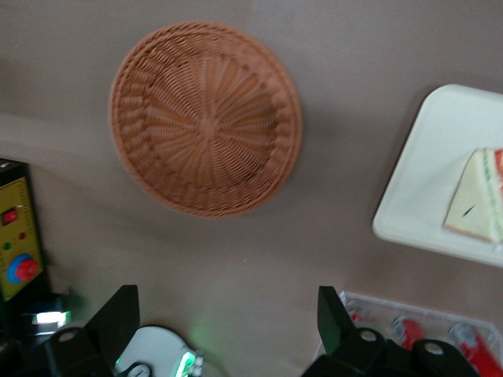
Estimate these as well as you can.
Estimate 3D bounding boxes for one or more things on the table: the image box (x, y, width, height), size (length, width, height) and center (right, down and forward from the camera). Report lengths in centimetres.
brown wicker basket: [110, 22, 192, 196], [28.3, 28.2, 5.4], [-6.9, -9.7, 48.3] cm

